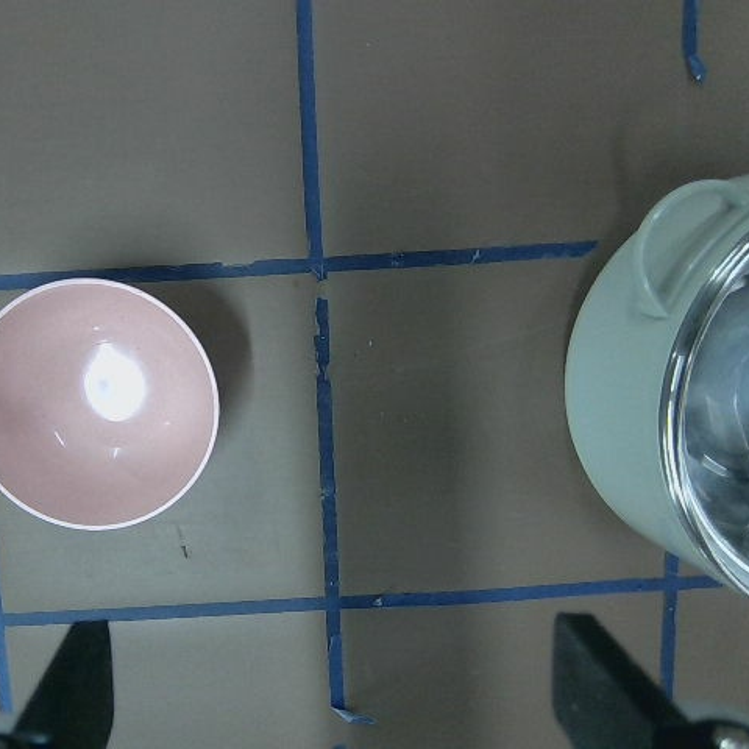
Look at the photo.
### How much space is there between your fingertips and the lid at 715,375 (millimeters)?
392 millimeters

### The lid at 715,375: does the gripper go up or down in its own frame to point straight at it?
up

